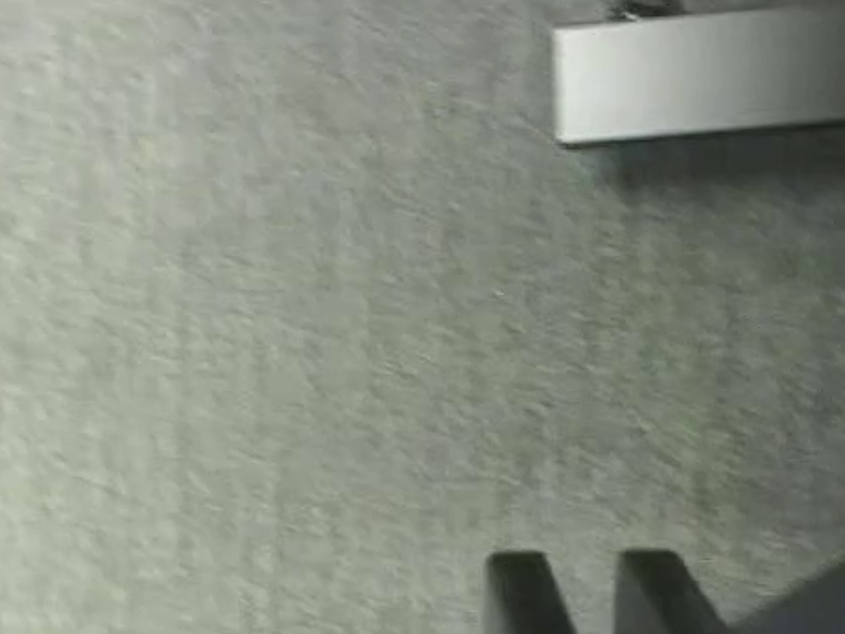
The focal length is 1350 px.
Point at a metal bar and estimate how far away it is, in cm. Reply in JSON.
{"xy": [785, 70], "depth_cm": 79.4}
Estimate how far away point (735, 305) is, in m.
0.881
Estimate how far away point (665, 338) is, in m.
0.897
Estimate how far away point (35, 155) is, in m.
1.034
